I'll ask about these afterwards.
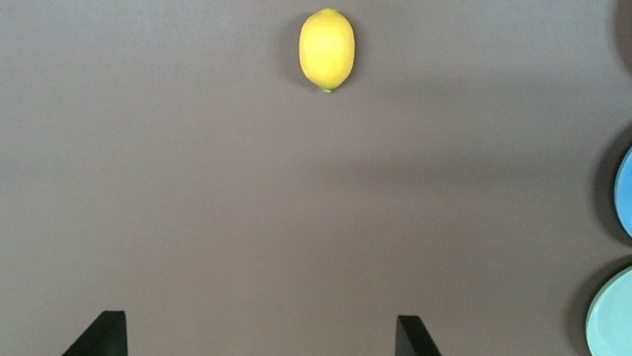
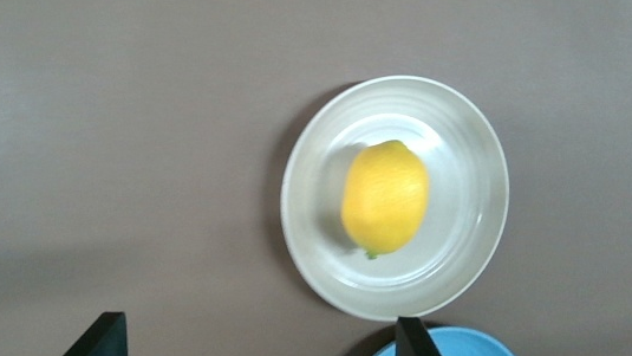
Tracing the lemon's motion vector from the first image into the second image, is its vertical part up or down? Down.
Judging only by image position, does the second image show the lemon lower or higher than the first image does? Lower.
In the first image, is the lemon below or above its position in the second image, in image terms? Above.
